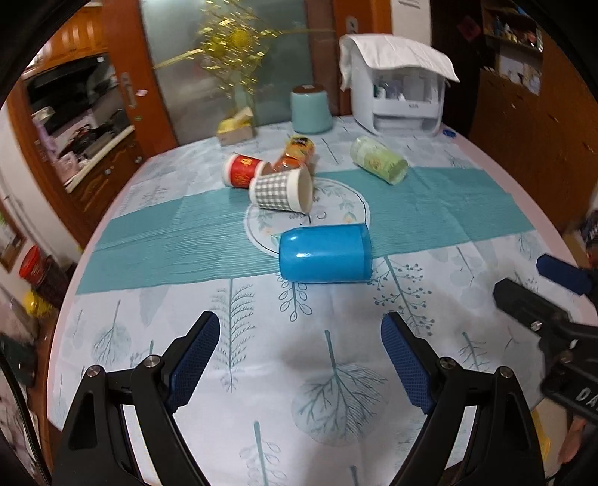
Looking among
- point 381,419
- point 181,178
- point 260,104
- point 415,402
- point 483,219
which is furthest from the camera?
point 260,104

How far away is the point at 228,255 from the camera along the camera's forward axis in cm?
32.4

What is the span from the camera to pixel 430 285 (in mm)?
258

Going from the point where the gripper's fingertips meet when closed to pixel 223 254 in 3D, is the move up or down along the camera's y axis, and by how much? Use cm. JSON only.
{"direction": "up", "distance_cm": 3.4}

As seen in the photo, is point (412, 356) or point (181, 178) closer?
point (412, 356)

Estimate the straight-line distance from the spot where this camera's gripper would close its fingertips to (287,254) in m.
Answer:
0.123

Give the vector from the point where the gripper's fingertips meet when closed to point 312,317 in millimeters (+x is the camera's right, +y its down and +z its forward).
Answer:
(17, 37, 122)

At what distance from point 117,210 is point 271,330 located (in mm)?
535

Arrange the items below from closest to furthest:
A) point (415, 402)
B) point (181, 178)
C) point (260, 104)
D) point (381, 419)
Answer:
point (415, 402) → point (381, 419) → point (181, 178) → point (260, 104)

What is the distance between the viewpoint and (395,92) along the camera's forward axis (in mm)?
452

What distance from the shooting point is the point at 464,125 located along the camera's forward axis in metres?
1.550

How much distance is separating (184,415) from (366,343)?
21.6 centimetres

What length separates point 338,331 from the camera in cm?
23.8

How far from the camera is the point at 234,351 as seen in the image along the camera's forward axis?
0.234 metres

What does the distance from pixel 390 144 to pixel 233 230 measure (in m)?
0.446

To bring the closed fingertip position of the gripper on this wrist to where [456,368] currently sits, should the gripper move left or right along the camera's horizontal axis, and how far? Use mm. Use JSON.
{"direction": "right", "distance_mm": 60}

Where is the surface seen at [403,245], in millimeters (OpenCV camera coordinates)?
(150, -12, 304)

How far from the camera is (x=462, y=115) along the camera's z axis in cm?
148.1

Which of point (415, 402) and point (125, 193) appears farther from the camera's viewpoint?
point (125, 193)

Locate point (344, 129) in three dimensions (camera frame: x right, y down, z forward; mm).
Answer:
(138, -362, 591)

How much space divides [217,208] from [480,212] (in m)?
0.501

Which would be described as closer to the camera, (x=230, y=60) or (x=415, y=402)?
(x=415, y=402)

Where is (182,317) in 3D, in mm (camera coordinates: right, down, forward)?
(-148, 83, 264)

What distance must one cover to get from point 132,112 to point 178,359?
901 mm

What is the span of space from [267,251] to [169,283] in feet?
0.507

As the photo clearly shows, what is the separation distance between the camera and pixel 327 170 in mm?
444

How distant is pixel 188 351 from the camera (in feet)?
0.260
